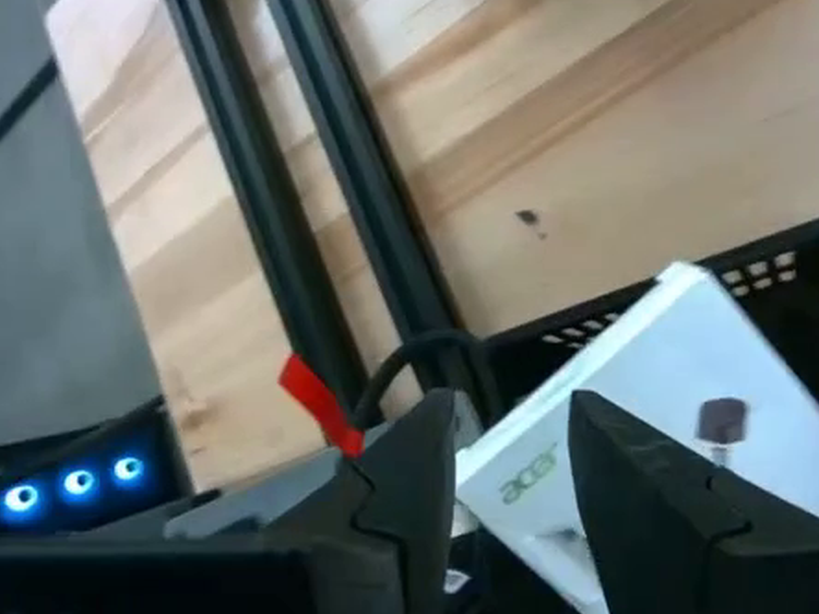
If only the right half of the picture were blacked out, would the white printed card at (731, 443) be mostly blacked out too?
yes

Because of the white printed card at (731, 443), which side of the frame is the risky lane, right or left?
right

